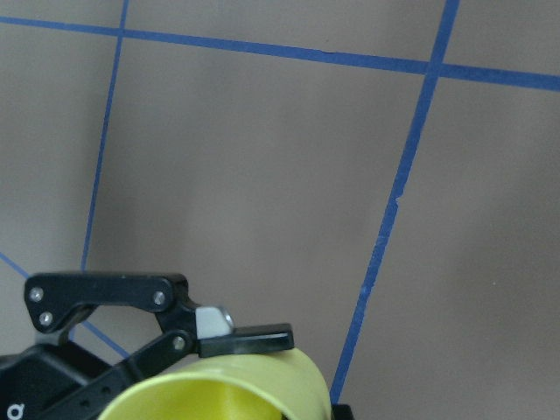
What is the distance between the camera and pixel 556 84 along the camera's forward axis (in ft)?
0.876

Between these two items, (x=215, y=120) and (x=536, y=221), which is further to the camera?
(x=215, y=120)

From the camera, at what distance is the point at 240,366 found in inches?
5.68

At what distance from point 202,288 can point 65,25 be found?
44.0cm

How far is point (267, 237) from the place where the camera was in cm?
39.7

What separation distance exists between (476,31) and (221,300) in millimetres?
337

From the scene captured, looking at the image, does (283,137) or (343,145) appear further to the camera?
(283,137)

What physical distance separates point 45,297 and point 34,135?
1.878 feet

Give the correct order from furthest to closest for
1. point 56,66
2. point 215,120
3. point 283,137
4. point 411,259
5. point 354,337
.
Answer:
1. point 56,66
2. point 215,120
3. point 283,137
4. point 354,337
5. point 411,259

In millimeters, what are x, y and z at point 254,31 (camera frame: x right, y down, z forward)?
(-26, -175, 400)

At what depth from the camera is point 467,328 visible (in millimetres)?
300

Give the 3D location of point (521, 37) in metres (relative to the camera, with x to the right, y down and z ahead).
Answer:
(0.167, -0.118, 0.277)

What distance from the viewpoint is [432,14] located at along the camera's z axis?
30.8cm

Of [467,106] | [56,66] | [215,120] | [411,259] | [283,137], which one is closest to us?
[467,106]

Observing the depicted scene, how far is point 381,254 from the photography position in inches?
13.20

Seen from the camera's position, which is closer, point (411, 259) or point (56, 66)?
point (411, 259)

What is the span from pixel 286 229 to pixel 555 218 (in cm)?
21.3

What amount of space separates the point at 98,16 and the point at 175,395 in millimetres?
539

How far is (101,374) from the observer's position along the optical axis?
0.159 m

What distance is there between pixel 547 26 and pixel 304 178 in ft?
0.692

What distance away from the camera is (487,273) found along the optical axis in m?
0.292

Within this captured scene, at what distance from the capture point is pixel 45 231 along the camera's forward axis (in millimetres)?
626

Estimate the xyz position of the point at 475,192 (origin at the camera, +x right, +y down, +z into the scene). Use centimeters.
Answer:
(14.3, -1.2, 29.6)
